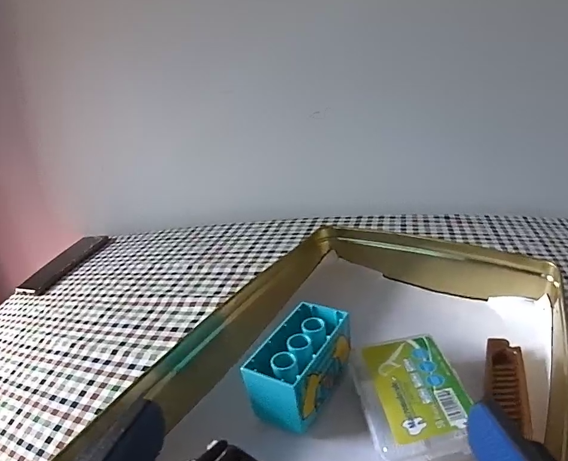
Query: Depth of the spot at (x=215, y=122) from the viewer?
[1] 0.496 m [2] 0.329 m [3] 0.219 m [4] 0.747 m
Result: [1] 0.496 m
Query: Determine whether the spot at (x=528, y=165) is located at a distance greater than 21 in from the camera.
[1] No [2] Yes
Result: [1] No
